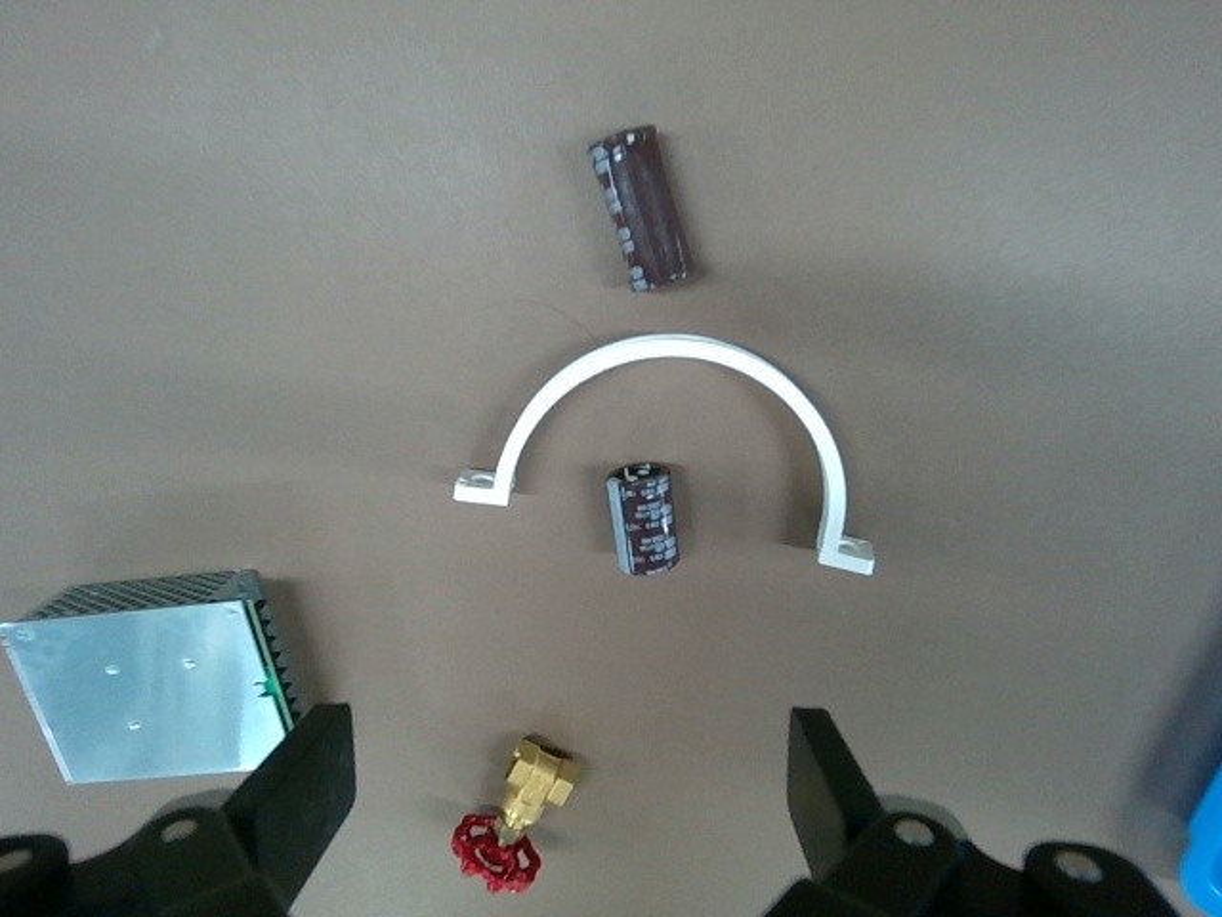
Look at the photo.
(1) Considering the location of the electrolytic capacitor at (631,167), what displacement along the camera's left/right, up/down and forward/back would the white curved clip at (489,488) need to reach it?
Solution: Right 6.4 centimeters / up 12.8 centimeters / back 5.0 centimeters
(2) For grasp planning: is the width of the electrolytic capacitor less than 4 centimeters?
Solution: Yes
